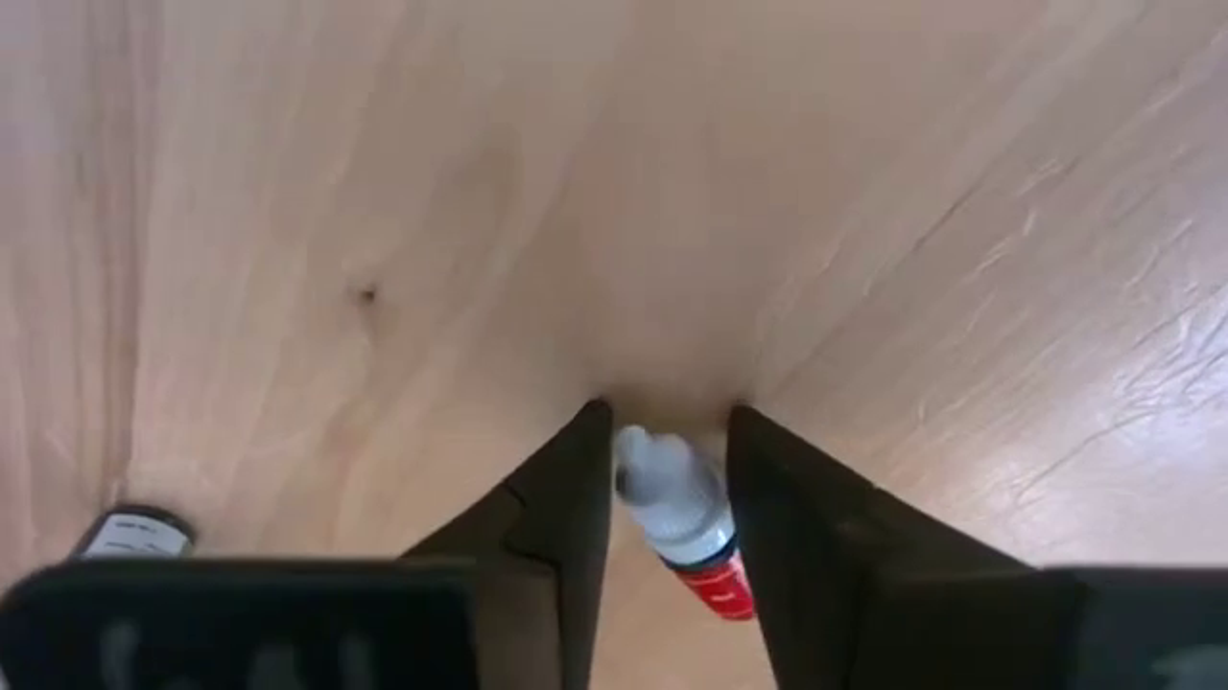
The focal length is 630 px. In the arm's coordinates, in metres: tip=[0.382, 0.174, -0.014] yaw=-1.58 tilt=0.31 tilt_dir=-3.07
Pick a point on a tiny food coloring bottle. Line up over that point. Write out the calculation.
Tiny food coloring bottle: at (676, 516)
Where the gripper would land: (676, 453)
Error right in the picture ≈ -0.001 m
Error up in the picture ≈ 0.000 m
Picture right, in the arm's axes = (cos(yaw), sin(yaw)) = (cos(-1.58), sin(-1.58)) = (-0.009, -1.000)
Picture up, in the arm's axes = (-sin(yaw), cos(yaw)) = (1.000, -0.009)
Move = error right * picture right + error up * picture up = -0.001 * (-0.009, -1.000) + 0.000 * (1.000, -0.009) = (0.000, 0.001) m
Target = tip + move = (0.382, 0.174) + (0.000, 0.001) = (0.382, 0.175) m
Distance to move = sqrt(0.000^2 + 0.001^2) = 0.001 m
Lined up before the move (within 0.02 m)? 0.001 < 0.02, so yes
